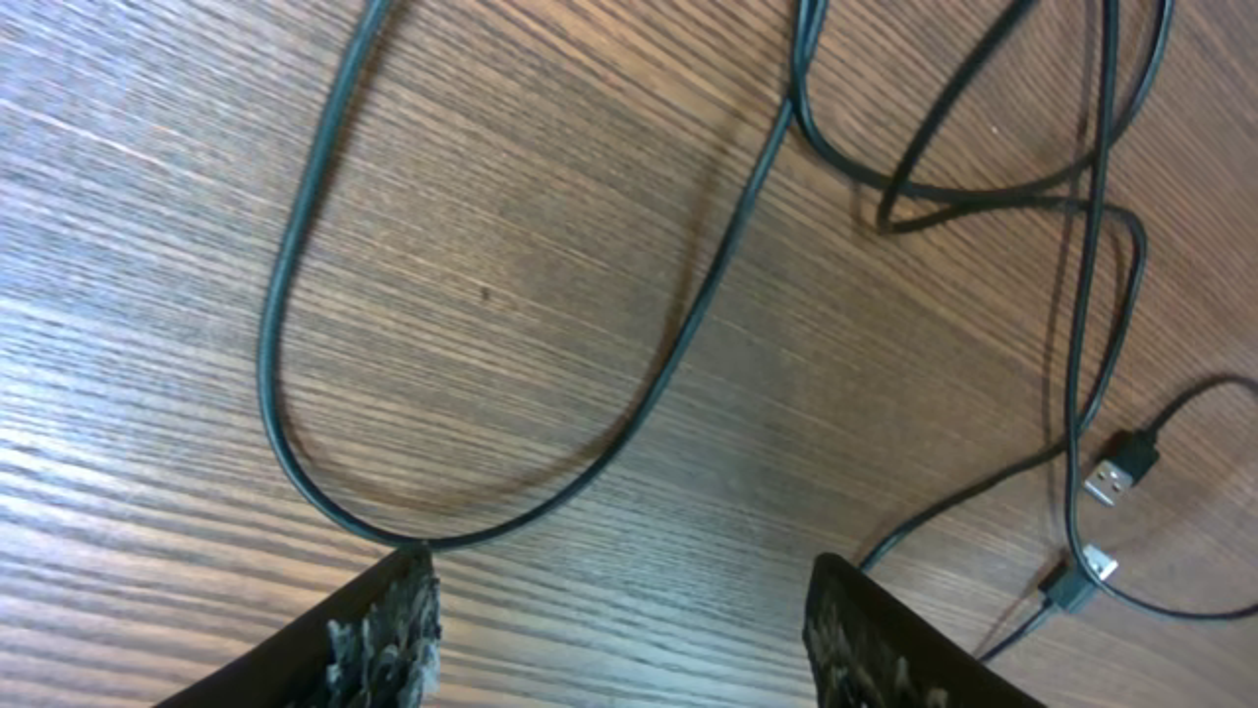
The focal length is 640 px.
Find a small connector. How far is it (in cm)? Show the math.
Location: (1125, 465)
Opposite edges: (1095, 498), (1149, 433)
Size in pixels = √((1149 - 1095)² + (498 - 433)²) = 85 px
Real size ≈ 3.2 cm
Depth = focal length · real size / size in pixels = 640 · 3.2 / 85 = 24.1 cm
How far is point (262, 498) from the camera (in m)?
0.15
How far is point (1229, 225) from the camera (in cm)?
22.2
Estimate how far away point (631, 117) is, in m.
0.14
